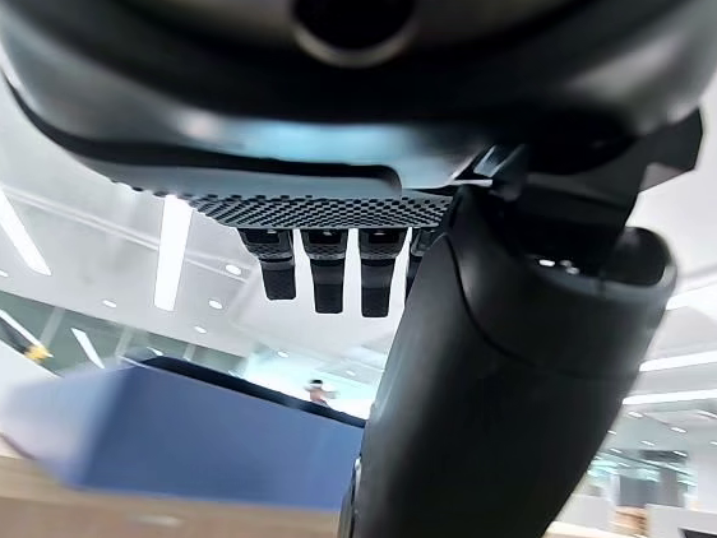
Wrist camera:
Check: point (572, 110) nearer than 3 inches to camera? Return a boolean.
True
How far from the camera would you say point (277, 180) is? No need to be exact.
3 inches
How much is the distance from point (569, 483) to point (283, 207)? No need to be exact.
3 inches
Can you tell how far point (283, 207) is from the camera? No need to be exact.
4 inches
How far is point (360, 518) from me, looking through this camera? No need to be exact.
3 inches
